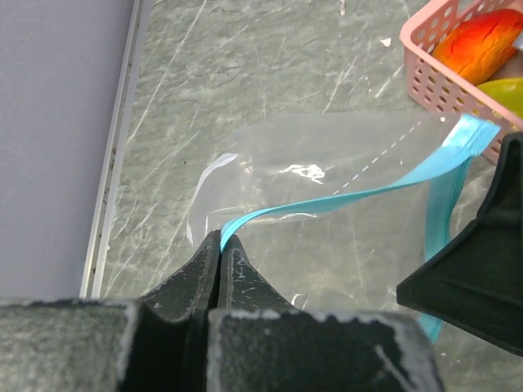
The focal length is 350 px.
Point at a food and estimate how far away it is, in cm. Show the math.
Location: (476, 49)
Edges: (465, 22), (505, 61)
Span in the image = √((505 - 465)² + (61 - 22)²) = 56 px
Real span ≈ 4.7 cm
Depth = focal length × real span / span in the image = 350 × 4.7 / 56 = 29.4 cm
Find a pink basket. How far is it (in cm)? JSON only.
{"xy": [441, 91], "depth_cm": 29.6}
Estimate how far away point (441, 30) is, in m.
0.30
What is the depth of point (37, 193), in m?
0.41
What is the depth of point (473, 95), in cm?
25.7
